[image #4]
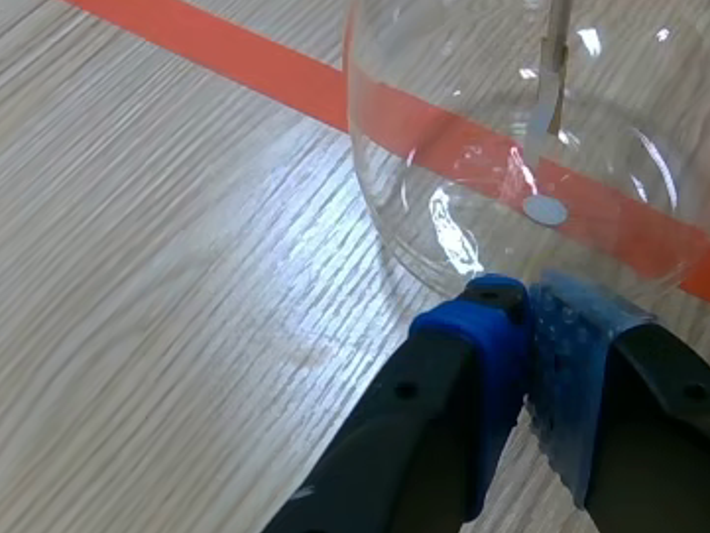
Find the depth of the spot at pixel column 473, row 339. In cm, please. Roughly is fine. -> 12 centimetres
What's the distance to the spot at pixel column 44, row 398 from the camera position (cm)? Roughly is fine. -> 20 centimetres
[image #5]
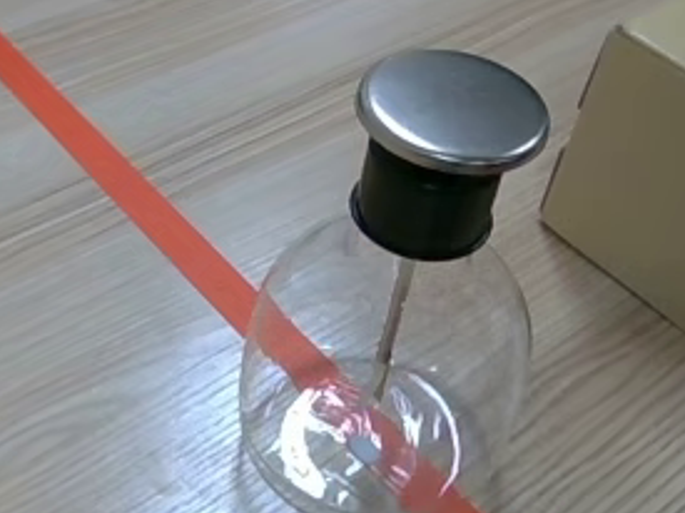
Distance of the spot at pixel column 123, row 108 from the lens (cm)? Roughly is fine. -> 48 centimetres
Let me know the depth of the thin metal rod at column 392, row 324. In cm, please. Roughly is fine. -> 28 centimetres
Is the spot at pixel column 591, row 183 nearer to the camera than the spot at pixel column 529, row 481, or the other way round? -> The spot at pixel column 529, row 481
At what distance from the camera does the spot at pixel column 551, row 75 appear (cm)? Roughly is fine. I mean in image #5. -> 53 centimetres
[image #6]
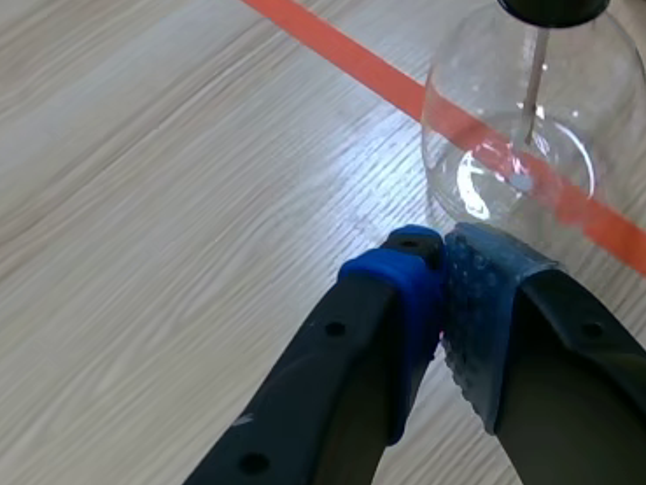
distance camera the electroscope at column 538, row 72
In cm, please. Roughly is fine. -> 24 centimetres
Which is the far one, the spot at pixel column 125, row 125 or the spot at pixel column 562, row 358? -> The spot at pixel column 125, row 125
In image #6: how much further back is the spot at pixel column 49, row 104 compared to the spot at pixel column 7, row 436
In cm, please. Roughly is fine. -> 9 centimetres
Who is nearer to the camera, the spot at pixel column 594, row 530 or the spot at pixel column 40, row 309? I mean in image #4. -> The spot at pixel column 594, row 530
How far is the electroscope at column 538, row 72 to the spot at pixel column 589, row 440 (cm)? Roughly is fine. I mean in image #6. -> 19 centimetres
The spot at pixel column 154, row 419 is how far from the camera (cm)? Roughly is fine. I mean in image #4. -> 19 centimetres
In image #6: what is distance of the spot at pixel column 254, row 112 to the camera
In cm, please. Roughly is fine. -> 37 centimetres
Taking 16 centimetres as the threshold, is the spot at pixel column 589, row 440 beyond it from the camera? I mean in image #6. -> Nope
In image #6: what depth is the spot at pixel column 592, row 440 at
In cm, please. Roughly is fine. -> 7 centimetres
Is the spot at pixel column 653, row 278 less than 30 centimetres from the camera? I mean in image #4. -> Yep
